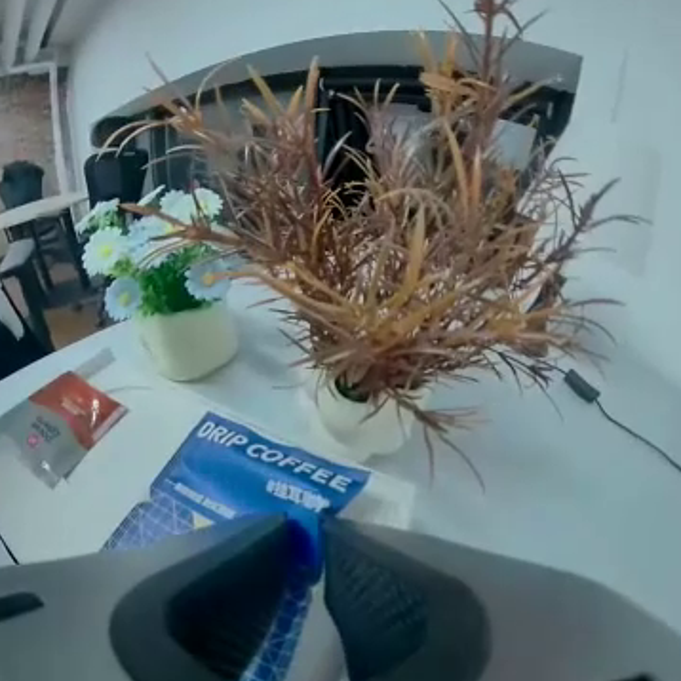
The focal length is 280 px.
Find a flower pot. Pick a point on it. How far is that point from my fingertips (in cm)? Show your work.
Where the fingertips would meet: pixel (289, 510), depth: about 10.7 cm
Flower pot: pixel (194, 343), depth: about 27.4 cm
Ahead = object depth - fingertip depth = 27.4 - 10.7 = 16.7 cm
Right of the fingertips: about -10.5 cm
Down from the fingertips: about -8.6 cm
Distance = sqrt(ahead^2 + right^2 + down^2) = sqrt(16.7^2 + (-10.5)^2 + (-8.6)^2) = 21.5 cm
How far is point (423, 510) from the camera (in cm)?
20.5
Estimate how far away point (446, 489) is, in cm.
22.0
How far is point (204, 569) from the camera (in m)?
0.062
